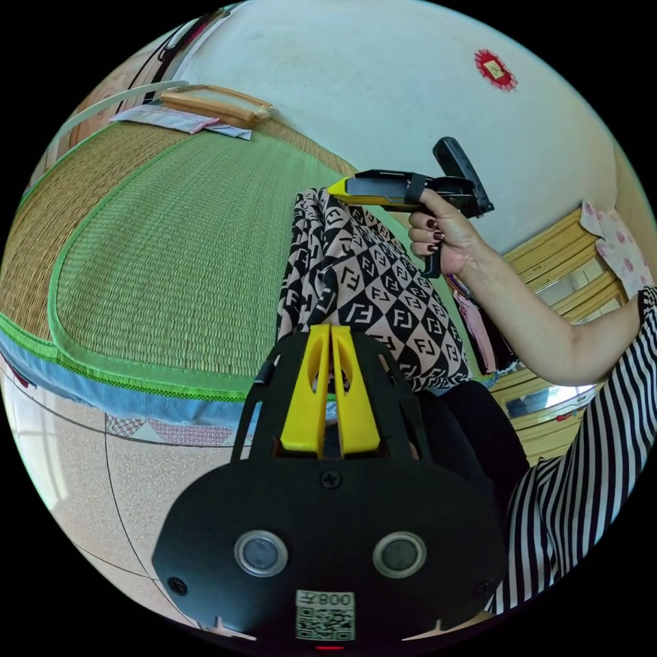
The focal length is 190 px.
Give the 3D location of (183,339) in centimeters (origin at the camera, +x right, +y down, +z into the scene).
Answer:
(-15.1, 0.6, 15.9)

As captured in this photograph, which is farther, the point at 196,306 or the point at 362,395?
the point at 196,306

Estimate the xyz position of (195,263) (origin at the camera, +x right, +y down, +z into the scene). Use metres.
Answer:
(-0.171, -0.088, 0.194)

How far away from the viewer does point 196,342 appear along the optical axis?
0.547 feet

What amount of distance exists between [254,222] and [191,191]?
13.6cm

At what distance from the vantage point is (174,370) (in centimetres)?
14.4

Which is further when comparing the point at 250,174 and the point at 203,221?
the point at 250,174

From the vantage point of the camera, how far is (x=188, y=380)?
149 mm

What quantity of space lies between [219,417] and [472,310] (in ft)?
4.60

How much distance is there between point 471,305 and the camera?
1.11m

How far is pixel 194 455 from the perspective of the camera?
0.54 meters

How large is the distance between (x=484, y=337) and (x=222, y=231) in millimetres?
1450

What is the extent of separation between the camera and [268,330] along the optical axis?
225mm

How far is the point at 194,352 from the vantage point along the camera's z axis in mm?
162

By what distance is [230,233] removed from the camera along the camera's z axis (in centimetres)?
24.2

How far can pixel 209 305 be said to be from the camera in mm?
190

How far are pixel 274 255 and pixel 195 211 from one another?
151 mm

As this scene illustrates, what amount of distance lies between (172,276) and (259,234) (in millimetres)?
159

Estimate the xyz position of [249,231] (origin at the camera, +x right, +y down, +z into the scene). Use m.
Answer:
(-0.134, -0.164, 0.266)

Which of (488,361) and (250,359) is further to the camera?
(488,361)

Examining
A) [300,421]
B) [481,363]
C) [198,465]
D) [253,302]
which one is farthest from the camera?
[481,363]

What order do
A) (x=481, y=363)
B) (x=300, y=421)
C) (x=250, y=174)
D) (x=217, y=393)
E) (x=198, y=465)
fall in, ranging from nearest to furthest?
(x=300, y=421)
(x=217, y=393)
(x=250, y=174)
(x=198, y=465)
(x=481, y=363)

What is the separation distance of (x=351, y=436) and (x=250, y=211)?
0.37m
